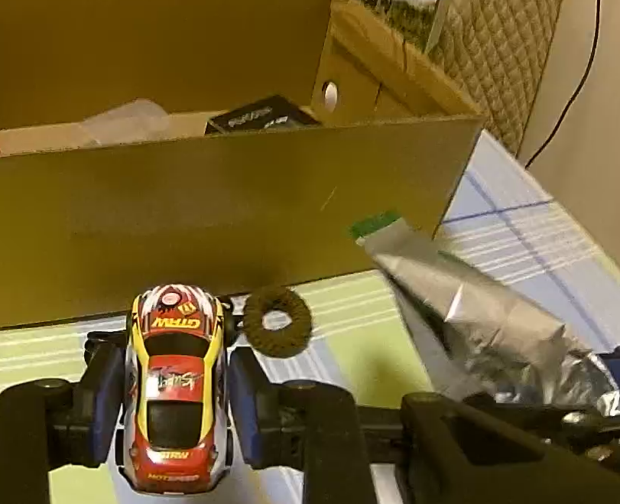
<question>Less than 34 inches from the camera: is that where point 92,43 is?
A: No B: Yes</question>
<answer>B</answer>
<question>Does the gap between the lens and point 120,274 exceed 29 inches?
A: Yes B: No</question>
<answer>B</answer>
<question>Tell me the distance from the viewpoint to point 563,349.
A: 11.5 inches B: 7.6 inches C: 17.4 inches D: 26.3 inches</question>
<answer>B</answer>
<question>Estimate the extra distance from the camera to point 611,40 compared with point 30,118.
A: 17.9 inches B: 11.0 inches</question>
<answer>A</answer>
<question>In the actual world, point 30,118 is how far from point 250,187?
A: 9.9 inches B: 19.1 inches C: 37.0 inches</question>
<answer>A</answer>
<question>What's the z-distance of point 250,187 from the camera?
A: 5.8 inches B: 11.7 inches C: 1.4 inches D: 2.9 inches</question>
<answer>B</answer>
